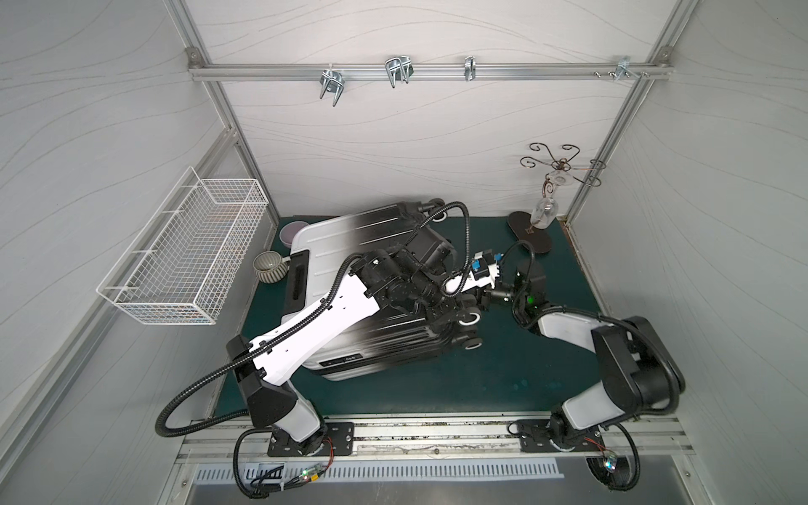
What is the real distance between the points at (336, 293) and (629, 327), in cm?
45.5
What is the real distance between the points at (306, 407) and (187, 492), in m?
0.406
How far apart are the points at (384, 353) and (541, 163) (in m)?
0.732
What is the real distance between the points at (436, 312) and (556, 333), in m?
0.262
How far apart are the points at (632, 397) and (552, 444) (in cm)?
38.2
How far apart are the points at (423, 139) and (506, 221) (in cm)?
46.0
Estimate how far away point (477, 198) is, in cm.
120.8
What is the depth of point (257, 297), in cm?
102.5
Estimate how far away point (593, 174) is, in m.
1.090
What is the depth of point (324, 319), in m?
0.434
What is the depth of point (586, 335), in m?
0.545
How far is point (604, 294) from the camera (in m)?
1.088
